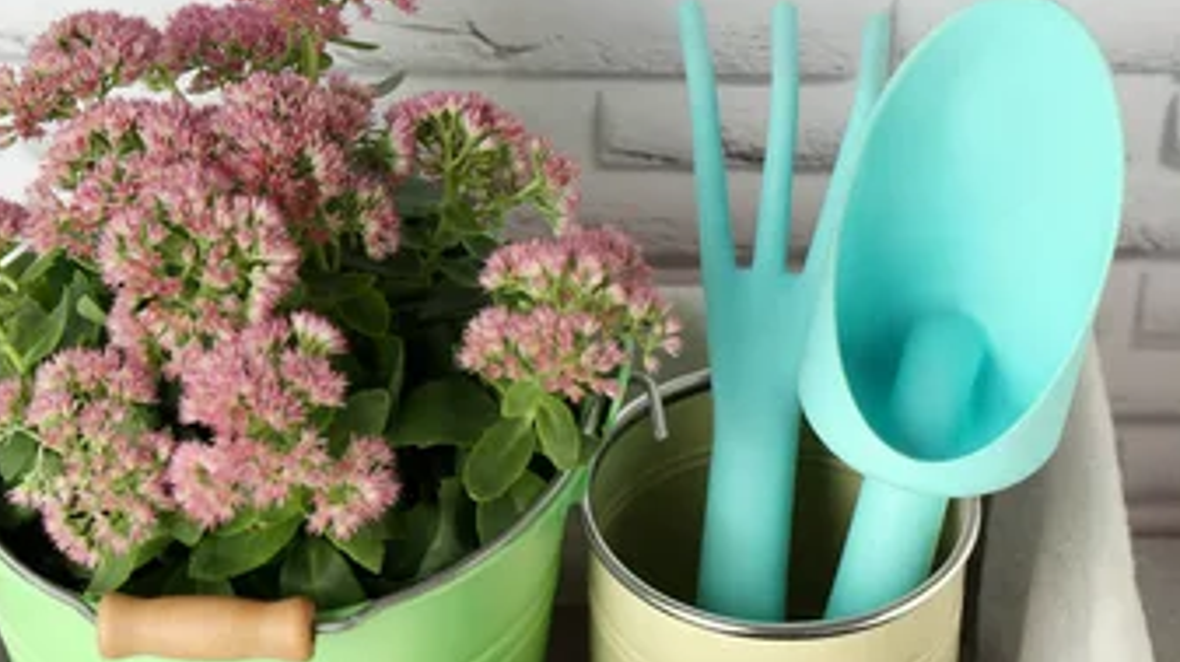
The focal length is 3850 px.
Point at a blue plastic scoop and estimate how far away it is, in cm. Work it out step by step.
Pixel: (964, 281)
Edges: (866, 611), (1041, 1)
Apparent span = √((1041 - 866)² + (611 - 1)²) = 635 px
Actual span ≈ 20.0 cm
Distance from the camera = focal length · actual span / apparent span = 3850 · 20.0 / 635 = 121.3 cm
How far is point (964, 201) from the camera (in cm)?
121.9
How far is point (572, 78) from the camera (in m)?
1.435
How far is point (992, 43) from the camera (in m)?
1.193
